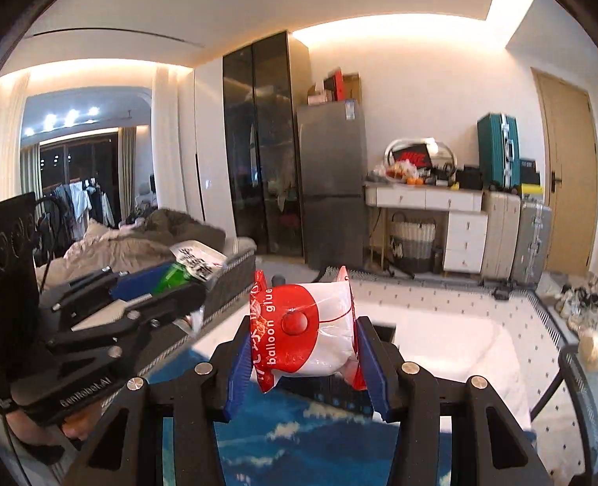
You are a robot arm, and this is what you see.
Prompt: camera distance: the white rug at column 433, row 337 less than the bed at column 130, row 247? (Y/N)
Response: Y

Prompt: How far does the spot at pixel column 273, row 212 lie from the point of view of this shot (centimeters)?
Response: about 219.3 cm

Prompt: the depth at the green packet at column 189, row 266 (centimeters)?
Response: about 16.1 cm

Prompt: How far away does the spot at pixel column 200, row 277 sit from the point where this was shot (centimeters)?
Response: about 15.5 cm

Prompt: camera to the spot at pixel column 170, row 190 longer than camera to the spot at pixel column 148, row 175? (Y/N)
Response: N

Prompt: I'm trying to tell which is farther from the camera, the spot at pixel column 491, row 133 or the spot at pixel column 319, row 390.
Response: the spot at pixel column 491, row 133

